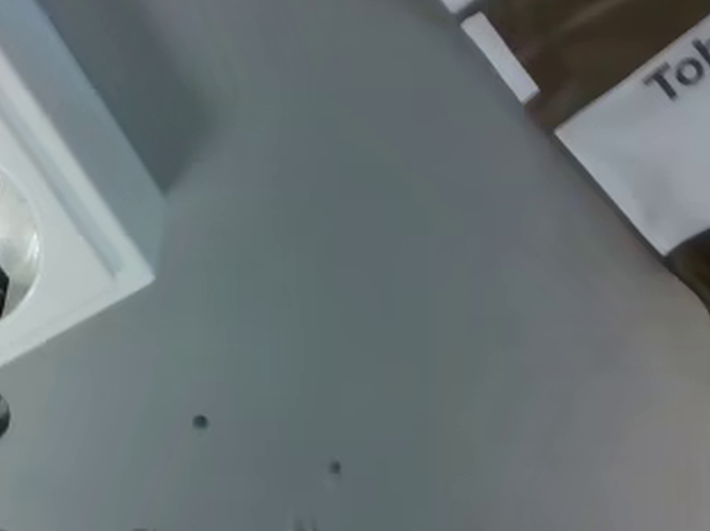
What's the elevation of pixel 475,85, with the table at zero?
Approximately 0.0cm.

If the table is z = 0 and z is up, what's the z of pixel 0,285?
Approximately 3.5cm.

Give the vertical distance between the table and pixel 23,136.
Approximately 4.7cm.

